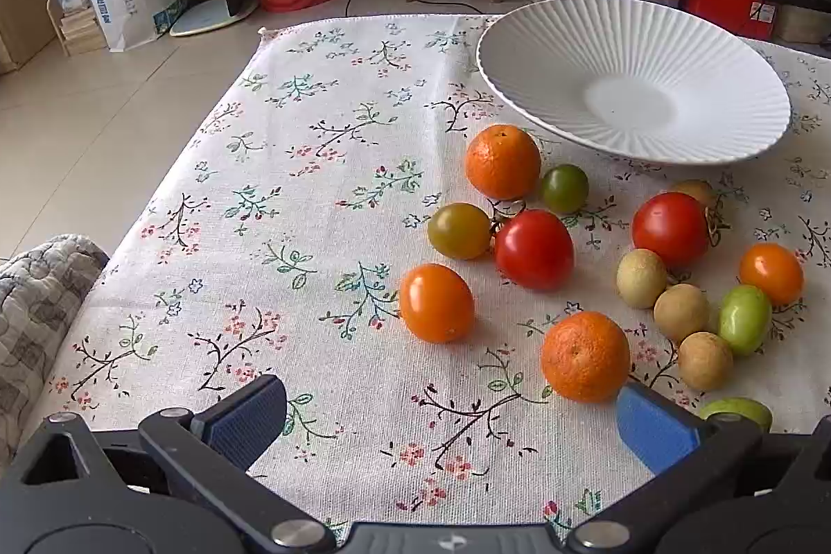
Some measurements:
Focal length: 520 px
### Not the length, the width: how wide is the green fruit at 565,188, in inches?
1.0 inches.

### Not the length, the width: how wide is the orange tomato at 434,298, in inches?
1.2 inches.

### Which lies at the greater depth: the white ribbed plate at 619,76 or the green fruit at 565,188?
The white ribbed plate.

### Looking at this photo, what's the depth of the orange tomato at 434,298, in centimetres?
21.7 centimetres.

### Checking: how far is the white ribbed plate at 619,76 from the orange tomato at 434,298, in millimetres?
234 millimetres.

